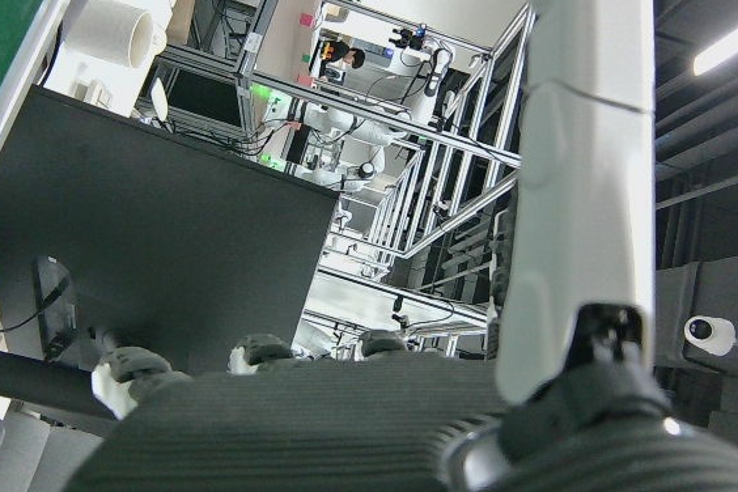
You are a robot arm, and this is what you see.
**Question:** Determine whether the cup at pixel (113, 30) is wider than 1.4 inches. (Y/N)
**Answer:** Y

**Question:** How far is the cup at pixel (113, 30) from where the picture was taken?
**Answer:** 809 millimetres

